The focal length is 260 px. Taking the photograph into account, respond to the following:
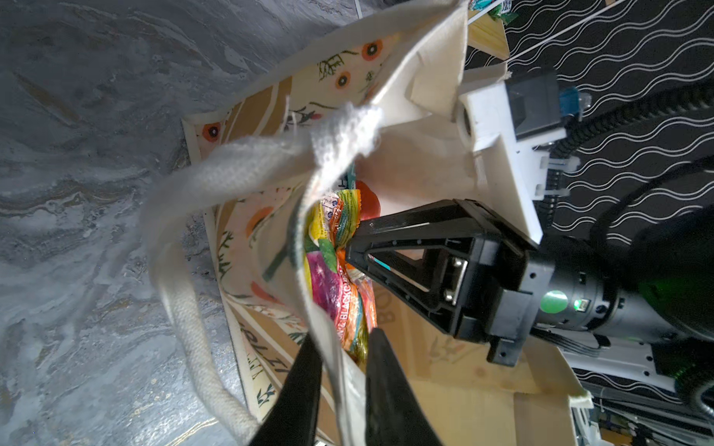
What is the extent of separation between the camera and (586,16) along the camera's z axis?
0.589 metres

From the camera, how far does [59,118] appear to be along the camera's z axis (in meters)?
0.238

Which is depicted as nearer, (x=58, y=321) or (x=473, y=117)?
(x=473, y=117)

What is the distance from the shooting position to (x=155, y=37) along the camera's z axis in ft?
0.989

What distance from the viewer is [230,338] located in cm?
29.4

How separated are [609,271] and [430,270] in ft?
0.339

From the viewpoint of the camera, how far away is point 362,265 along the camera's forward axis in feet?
0.625

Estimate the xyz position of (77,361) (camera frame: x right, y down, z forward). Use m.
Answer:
(-0.237, 0.110, 0.221)

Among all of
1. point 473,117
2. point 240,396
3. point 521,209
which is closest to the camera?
point 473,117

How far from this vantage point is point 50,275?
218mm

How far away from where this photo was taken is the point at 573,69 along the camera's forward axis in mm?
622

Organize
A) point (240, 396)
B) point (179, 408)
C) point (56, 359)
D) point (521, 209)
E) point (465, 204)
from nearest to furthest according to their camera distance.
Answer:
point (521, 209) < point (465, 204) < point (56, 359) < point (179, 408) < point (240, 396)

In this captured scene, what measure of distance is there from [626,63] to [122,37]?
905 millimetres

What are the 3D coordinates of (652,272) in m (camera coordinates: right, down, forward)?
(0.164, 0.026, 0.149)

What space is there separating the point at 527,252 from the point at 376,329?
0.325 feet

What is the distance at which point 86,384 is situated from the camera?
0.221 metres

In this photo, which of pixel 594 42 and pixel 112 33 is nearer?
pixel 112 33

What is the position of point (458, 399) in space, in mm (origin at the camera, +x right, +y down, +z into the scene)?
(89, 144, 236)

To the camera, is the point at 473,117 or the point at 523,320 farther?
the point at 523,320

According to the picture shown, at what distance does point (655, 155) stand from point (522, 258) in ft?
2.294

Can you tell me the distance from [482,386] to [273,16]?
54.8 centimetres

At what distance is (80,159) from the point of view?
242 mm

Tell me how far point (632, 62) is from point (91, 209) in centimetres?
95.3
